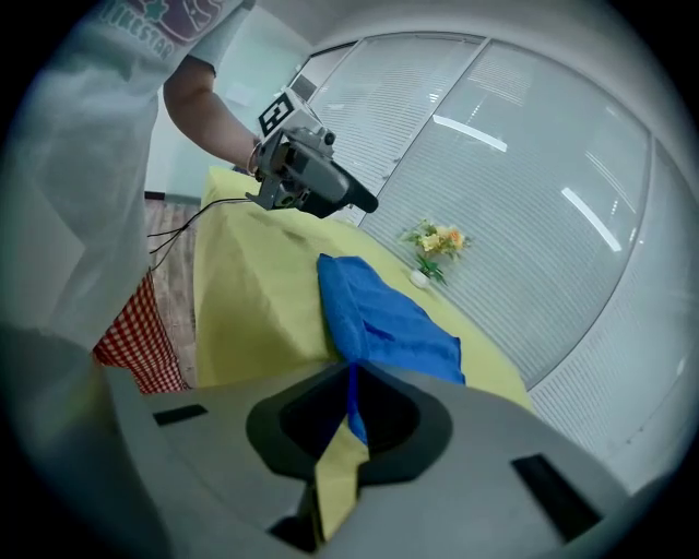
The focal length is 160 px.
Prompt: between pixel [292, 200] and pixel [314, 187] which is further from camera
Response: pixel [292, 200]

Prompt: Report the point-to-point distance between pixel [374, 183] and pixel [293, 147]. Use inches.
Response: 26.5

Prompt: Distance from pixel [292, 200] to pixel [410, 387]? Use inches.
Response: 10.2

